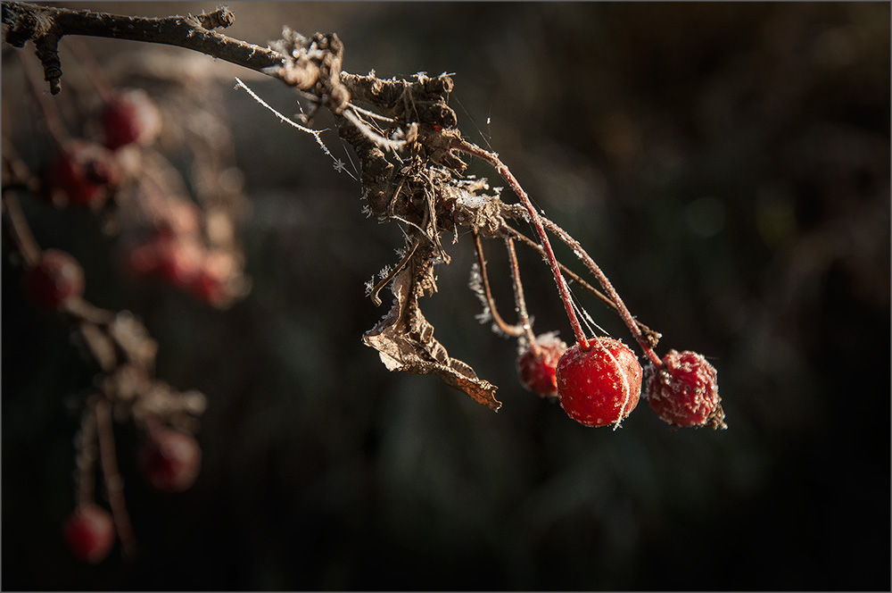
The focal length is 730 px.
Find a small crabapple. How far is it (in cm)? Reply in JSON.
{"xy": [598, 381], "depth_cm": 8.7}
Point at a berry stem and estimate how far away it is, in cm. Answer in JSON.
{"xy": [536, 226], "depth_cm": 7.9}
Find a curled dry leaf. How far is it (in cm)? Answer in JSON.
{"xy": [418, 338], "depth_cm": 8.6}
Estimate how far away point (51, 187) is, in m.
0.126
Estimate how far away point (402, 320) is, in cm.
8.6
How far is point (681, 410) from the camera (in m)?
0.090
